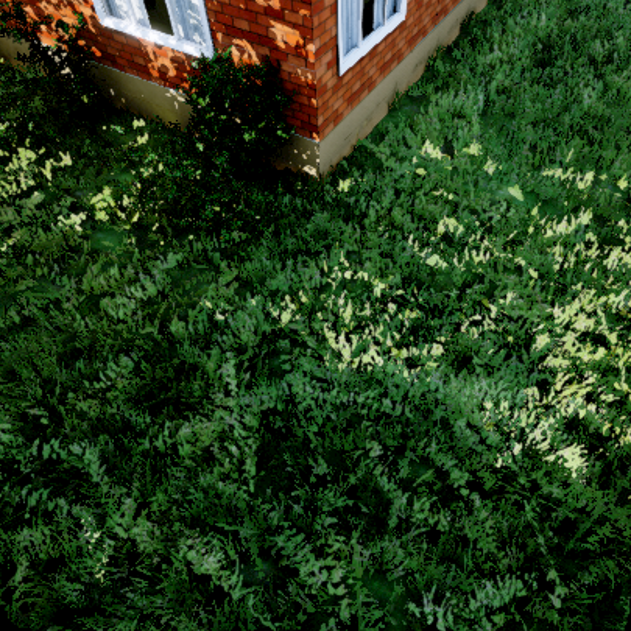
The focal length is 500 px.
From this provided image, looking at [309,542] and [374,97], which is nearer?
[309,542]

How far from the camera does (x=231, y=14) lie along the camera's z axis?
5.61 metres

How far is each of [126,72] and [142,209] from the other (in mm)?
2472

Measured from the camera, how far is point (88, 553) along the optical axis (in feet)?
15.1

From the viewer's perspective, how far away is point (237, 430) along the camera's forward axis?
194 inches

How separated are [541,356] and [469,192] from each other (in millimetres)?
2693

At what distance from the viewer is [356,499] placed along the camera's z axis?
15.3ft

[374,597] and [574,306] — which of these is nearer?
[374,597]

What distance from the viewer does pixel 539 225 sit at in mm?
6385

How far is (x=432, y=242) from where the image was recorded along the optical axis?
20.3 feet

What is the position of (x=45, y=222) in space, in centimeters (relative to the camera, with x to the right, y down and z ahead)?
(-340, -125, 675)

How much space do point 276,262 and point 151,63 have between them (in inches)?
140

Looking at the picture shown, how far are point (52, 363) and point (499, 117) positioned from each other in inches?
286

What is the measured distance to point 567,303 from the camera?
217 inches

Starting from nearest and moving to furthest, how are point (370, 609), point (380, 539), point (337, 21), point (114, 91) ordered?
point (370, 609) → point (380, 539) → point (337, 21) → point (114, 91)

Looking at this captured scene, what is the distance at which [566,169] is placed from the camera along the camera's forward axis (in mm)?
7017

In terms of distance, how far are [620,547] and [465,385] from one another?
6.14ft

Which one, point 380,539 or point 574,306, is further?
point 574,306

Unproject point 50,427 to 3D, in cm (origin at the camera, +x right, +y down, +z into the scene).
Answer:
(-245, 101, 524)

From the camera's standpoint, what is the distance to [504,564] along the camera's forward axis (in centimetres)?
424

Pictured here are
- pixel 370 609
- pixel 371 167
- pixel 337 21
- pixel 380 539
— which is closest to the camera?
pixel 370 609

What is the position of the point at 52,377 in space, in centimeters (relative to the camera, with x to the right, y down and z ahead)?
(-261, 58, 554)

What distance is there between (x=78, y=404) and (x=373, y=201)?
4092 mm
